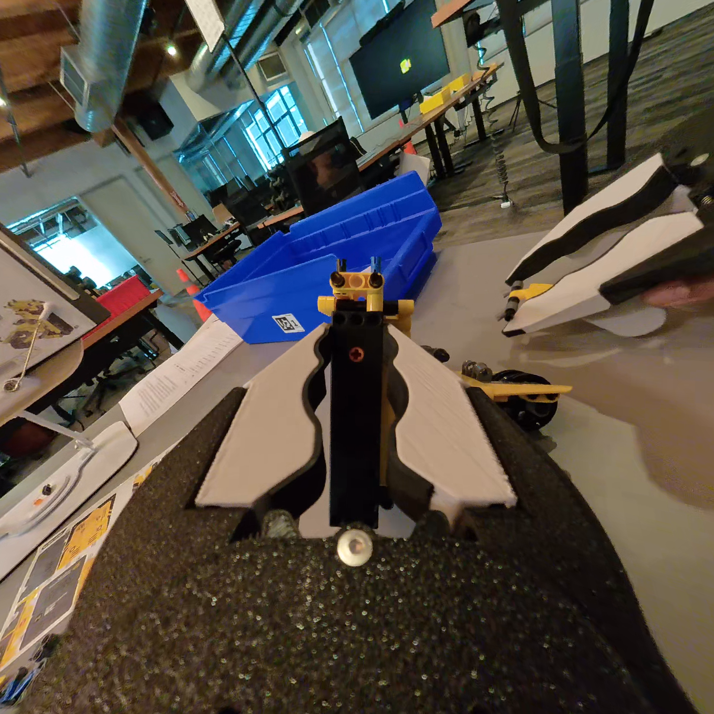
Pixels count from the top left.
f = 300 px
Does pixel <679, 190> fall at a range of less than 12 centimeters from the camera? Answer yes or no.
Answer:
No.
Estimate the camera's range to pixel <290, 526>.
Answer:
About 6 centimeters.
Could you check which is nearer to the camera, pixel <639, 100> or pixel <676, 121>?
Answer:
The nearer one is pixel <676, 121>.
